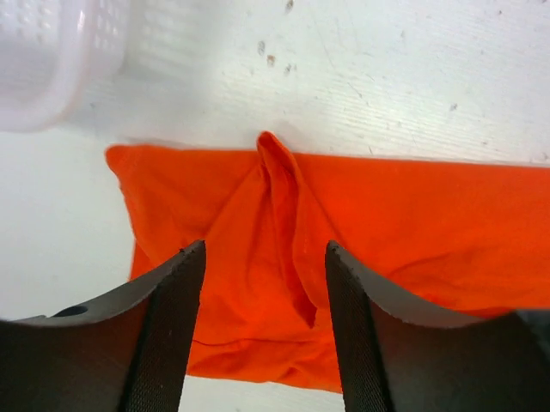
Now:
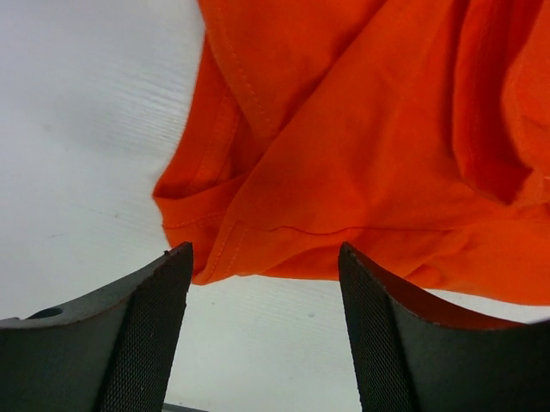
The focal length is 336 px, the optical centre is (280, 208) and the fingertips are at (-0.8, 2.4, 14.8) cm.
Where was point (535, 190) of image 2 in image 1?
[322, 321]
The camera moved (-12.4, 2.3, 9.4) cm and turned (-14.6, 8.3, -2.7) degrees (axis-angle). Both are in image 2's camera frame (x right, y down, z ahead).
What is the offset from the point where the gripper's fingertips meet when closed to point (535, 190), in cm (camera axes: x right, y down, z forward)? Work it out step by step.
Same point in image 1: (322, 321)
Lens distortion: small
Corrected for the turn = (322, 321) rotated by (14.6, -8.3, 2.7) degrees = (269, 232)
Parallax in x = 269 - 535 = -266 px
Pixels from centre = 269 - 280 = -11 px
Depth = (focal length * move right - pixels from centre * move ahead) / parallax = (336 * (-12.4) - (-11) * 9.4) / (-266) = (-4166.4 - (-103.4)) / (-266) = -4063 / (-266) = 15.3 cm
Right of the camera: about 11.8 cm
Down from the camera: about -0.8 cm
From the fingertips = (right, down, depth) - fingertips = (11.8, -0.8, 15.3) - (-0.8, 2.4, 14.8) = (12.6, -3.2, 0.5) cm
Between the fingers? no
